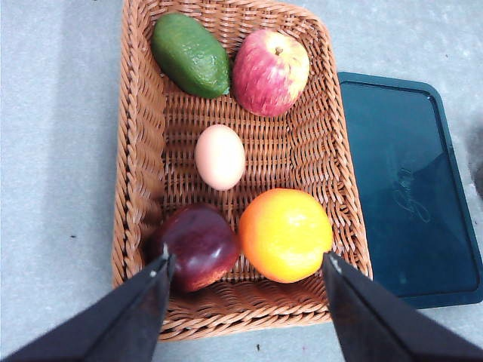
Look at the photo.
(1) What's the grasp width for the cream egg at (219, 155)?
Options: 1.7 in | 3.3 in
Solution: 1.7 in
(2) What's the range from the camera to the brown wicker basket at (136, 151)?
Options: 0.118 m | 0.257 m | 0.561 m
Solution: 0.257 m
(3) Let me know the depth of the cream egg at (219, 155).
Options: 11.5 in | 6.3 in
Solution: 11.5 in
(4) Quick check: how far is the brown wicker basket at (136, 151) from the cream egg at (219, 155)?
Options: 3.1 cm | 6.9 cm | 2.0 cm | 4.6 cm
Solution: 6.9 cm
